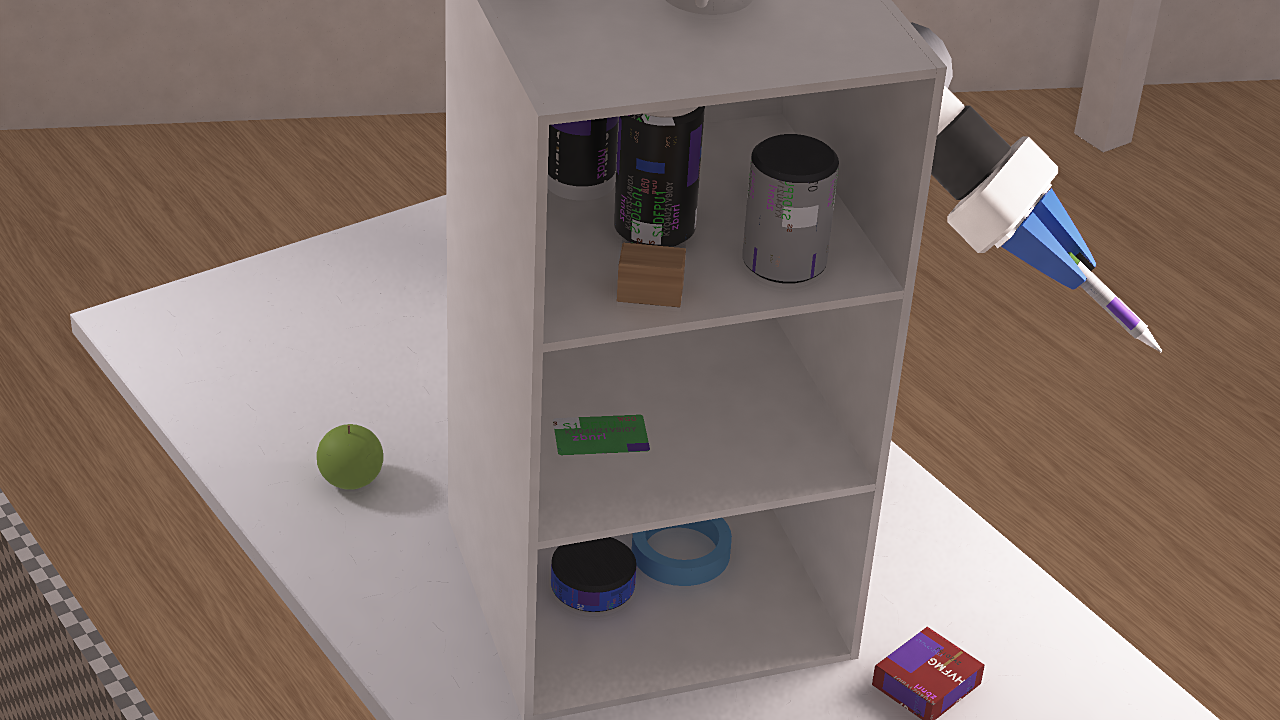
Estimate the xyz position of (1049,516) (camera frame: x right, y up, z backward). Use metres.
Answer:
(0.701, -0.268, -3.795)

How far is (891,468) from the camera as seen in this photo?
241.7cm

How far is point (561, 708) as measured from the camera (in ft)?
6.877

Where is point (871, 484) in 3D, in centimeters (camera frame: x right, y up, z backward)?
(21.3, -11.5, -204.1)

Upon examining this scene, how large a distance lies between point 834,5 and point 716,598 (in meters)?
0.658

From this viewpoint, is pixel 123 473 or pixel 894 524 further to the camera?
pixel 123 473

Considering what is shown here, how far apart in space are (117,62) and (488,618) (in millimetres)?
2701

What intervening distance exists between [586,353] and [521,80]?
498mm

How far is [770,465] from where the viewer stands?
2.055 m

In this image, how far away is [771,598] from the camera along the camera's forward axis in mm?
2231

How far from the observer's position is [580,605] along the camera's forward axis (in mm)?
2194

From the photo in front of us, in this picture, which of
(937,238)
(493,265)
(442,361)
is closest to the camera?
(493,265)

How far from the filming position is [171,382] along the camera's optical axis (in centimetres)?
247.7

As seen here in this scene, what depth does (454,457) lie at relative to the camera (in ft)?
7.327

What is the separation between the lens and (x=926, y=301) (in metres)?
4.286

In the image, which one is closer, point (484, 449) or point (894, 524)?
point (484, 449)

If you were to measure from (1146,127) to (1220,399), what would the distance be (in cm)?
96.7
